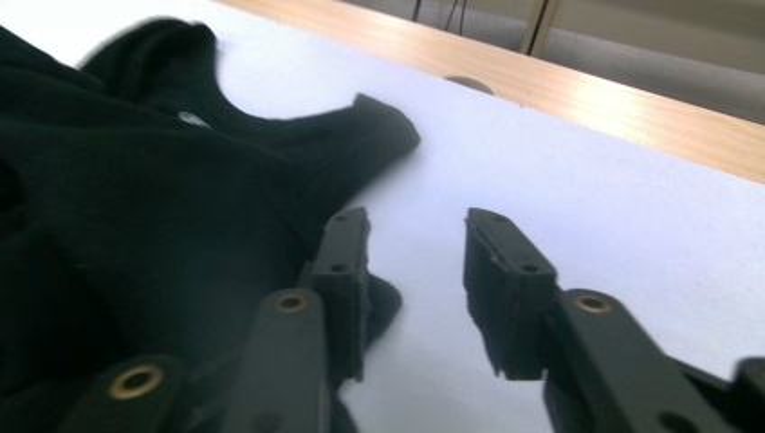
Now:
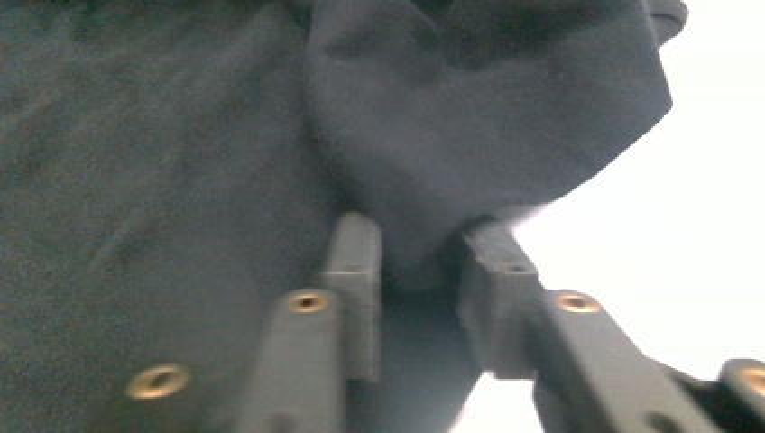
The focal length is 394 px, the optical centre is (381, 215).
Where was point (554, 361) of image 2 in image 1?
on the gripper
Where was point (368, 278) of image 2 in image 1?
moved
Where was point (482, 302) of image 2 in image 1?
on the gripper
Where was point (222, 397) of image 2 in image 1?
on the gripper
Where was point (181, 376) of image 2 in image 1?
on the gripper
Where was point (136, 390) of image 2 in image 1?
on the gripper
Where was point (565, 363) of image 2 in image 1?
on the gripper
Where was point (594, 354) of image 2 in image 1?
on the gripper
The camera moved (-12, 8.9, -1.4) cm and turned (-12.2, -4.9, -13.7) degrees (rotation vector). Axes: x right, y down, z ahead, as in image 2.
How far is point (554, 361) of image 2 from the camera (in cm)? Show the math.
Match in image 1: it moves with the camera, so can't triangulate
Estimated depth: about 6.2 cm
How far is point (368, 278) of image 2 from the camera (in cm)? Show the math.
Match in image 1: it moved, so can't triangulate
Estimated depth: about 7.6 cm
